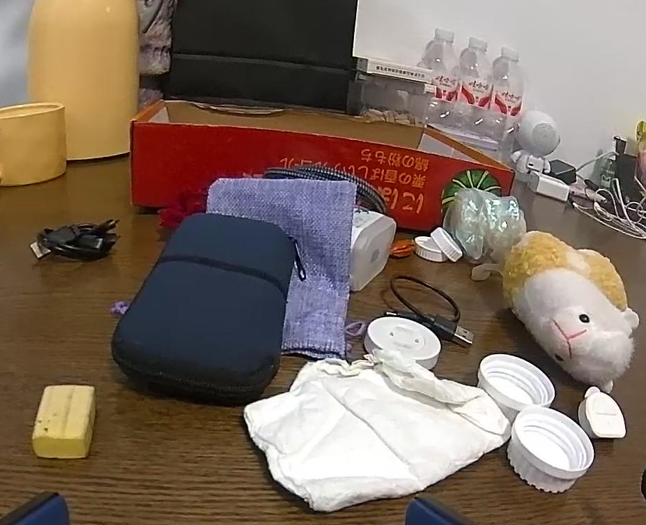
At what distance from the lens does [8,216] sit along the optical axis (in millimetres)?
388

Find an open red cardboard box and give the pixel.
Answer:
[280, 157]

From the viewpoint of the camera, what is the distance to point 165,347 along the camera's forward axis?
0.20 meters

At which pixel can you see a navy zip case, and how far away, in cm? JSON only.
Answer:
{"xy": [210, 312], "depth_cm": 22.5}

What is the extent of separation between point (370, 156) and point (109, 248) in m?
0.22

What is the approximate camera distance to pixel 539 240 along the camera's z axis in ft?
1.08

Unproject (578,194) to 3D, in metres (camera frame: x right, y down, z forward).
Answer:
(0.481, -0.147, 0.890)

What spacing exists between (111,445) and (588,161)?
1027 millimetres

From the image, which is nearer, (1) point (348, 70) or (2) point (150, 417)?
(2) point (150, 417)

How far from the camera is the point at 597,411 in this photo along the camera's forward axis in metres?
0.24

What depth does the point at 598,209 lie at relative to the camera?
77.3 centimetres

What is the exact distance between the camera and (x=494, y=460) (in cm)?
20.9

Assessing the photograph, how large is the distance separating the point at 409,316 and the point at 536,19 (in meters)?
0.80

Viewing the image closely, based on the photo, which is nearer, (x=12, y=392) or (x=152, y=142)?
(x=12, y=392)

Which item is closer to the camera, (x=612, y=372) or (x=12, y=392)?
(x=12, y=392)

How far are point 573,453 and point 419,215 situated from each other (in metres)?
0.28

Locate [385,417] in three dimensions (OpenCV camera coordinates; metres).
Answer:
(0.026, 0.063, 0.205)

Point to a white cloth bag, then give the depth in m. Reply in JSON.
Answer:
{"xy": [371, 431], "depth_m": 0.198}

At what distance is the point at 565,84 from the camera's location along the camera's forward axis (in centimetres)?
87.5

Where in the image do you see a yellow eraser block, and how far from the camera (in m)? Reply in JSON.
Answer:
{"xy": [65, 422], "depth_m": 0.170}

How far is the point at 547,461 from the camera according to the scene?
189mm

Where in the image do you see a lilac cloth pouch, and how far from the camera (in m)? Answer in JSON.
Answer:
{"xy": [301, 229], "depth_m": 0.322}

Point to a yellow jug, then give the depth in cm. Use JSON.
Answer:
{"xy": [85, 40], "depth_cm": 51.2}
